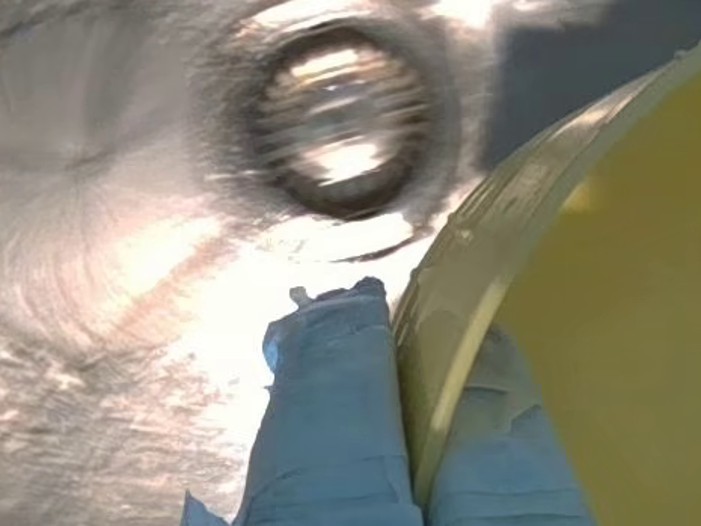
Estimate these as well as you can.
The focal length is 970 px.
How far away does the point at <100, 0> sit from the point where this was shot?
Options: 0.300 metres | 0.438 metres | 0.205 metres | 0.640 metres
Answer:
0.438 metres
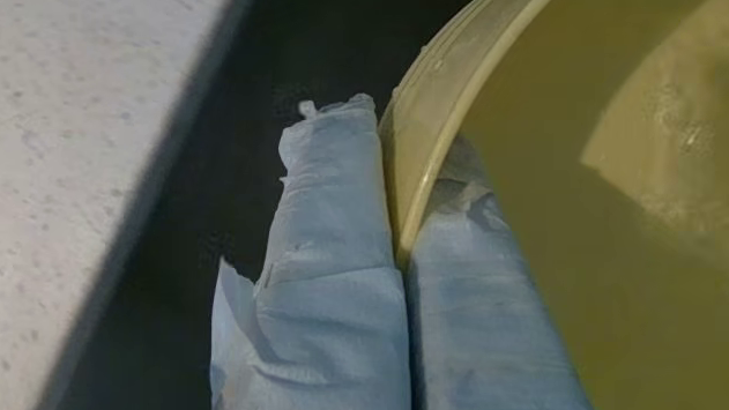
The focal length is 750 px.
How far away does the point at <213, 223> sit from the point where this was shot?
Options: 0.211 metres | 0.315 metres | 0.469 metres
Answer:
0.315 metres
